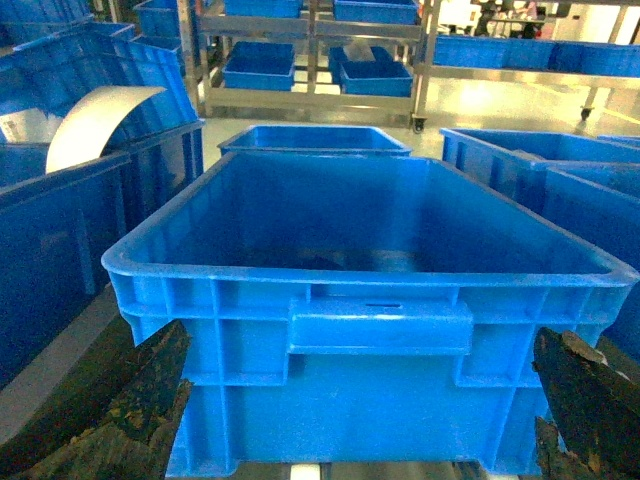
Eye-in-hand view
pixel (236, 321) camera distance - 9.1 inches.
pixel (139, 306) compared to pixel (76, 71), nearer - Pixel (139, 306).
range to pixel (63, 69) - 22.9 inches.
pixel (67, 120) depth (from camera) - 21.4 inches.
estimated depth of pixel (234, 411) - 10.2 inches.
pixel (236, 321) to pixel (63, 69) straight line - 22.4 inches.
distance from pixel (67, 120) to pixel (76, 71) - 3.8 inches.
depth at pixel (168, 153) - 30.7 inches.
